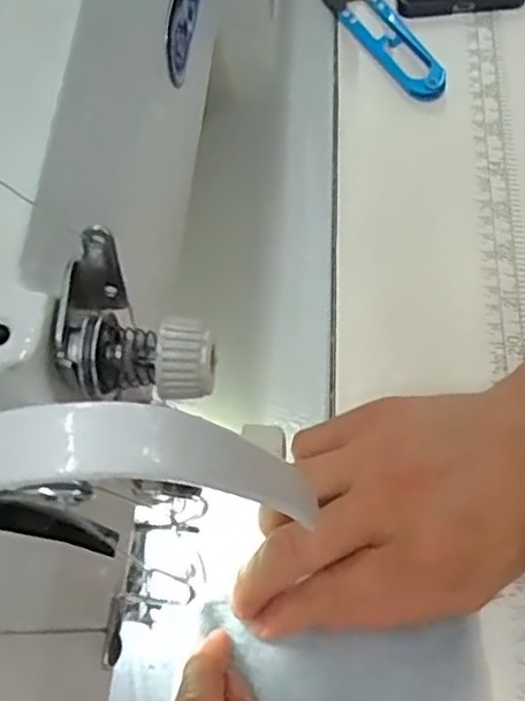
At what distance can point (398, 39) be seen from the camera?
40.7 cm

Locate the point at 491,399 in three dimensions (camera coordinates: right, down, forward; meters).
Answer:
(0.097, 0.021, 0.293)

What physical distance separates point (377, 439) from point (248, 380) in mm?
98

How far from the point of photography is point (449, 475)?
10.14 inches

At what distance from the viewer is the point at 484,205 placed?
1.209 feet

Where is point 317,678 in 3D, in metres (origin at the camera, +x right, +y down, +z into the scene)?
(0.023, 0.131, 0.285)

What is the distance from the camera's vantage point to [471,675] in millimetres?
274

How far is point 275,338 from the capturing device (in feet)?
1.23

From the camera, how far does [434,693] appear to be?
274 millimetres

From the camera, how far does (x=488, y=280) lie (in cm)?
35.3

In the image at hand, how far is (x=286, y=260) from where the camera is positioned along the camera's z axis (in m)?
0.39

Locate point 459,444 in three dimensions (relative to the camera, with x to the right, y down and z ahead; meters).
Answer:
(0.077, 0.037, 0.269)

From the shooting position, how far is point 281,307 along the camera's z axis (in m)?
0.38

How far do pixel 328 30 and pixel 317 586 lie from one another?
0.31 m
